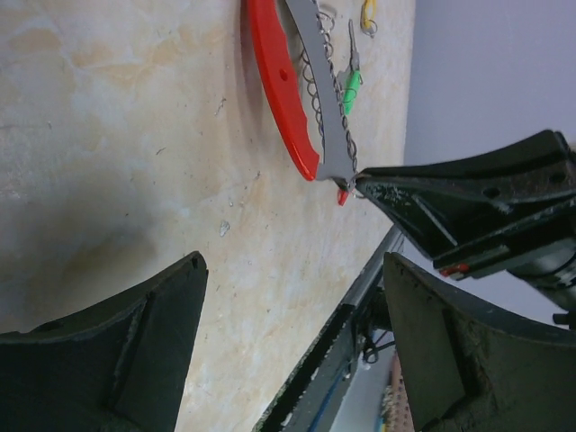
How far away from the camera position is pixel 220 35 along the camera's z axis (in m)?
0.171

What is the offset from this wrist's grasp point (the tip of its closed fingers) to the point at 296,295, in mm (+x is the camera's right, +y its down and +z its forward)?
(2, 48, 152)

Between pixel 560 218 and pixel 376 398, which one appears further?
pixel 376 398

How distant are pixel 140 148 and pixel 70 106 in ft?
0.098

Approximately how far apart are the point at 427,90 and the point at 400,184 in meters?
0.580

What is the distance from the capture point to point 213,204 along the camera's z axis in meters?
0.184

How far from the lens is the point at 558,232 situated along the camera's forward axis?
202 mm

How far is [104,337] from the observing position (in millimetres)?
72

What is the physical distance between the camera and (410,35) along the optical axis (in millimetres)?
614

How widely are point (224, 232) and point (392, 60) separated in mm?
439

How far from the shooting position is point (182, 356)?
11.8 cm

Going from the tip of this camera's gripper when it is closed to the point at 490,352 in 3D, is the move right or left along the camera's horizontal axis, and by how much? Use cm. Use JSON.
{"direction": "right", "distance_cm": 3.7}

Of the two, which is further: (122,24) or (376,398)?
(376,398)

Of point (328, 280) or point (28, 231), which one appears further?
point (328, 280)

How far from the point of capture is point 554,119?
25.08 inches

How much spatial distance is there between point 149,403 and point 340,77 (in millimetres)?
307

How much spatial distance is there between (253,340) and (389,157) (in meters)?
0.427

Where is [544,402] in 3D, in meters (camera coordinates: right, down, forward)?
(0.040, 0.030, 0.056)

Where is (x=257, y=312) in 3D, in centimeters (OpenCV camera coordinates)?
(-2.4, 6.7, 24.4)

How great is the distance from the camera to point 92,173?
0.398ft

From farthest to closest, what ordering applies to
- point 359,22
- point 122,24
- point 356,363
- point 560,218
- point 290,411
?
point 356,363
point 359,22
point 290,411
point 560,218
point 122,24

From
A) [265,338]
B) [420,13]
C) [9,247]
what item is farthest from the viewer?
[420,13]

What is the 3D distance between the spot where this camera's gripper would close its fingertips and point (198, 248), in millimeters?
56

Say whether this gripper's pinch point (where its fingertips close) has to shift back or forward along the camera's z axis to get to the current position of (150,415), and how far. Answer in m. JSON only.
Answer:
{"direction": "back", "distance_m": 0.054}

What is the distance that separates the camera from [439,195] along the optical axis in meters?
0.223

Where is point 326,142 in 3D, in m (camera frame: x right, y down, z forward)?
(0.022, -0.048, 0.227)

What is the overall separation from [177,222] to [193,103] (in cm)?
5.5
